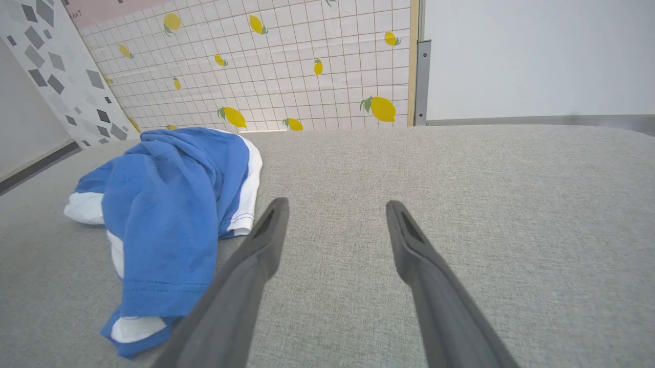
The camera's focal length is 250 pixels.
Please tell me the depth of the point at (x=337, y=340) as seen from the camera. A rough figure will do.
149 mm

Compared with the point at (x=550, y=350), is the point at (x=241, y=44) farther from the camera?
Yes

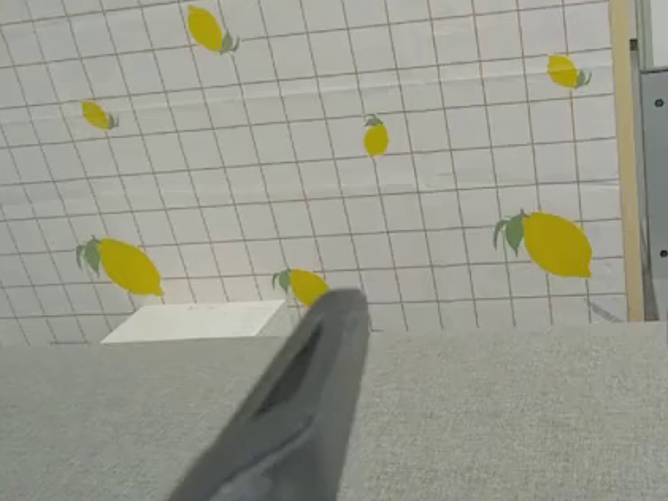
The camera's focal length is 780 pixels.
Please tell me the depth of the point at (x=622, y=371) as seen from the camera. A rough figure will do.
376 mm

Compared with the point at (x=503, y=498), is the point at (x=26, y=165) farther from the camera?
Yes

